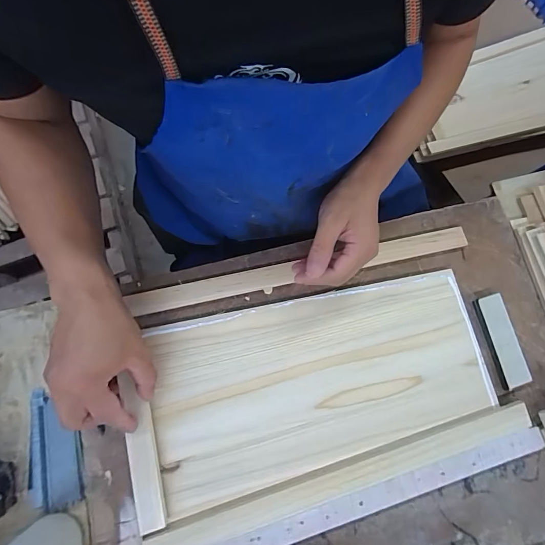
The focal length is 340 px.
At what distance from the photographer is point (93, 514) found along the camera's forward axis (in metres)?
0.439

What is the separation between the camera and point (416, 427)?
1.326 feet

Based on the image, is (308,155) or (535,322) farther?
(535,322)

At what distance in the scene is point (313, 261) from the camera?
35.0 cm

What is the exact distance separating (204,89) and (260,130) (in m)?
0.051

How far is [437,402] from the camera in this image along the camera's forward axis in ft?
1.325

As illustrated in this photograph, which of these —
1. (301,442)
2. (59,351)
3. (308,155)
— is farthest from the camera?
(301,442)

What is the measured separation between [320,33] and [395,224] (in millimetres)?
273

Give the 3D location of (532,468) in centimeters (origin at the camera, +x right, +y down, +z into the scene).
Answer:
(31.2, 23.2, 39.4)

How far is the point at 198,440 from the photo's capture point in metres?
0.424

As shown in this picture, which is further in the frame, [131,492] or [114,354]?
[131,492]

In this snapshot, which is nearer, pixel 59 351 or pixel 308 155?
pixel 308 155

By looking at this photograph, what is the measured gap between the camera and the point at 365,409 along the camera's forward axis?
0.414 metres

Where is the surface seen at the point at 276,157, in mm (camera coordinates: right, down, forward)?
(5, -102, 296)

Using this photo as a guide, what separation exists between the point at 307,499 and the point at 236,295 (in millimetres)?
247

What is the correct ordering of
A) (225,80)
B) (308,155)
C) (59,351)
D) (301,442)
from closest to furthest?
(225,80), (308,155), (59,351), (301,442)

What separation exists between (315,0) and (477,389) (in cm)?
44.0

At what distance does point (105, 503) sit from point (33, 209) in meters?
0.338

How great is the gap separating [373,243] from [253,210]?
155mm

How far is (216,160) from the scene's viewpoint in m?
0.330

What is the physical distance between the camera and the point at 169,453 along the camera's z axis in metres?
0.426

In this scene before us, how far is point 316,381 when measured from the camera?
1.401 feet

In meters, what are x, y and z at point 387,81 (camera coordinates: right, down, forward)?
(0.093, -0.155, 0.256)
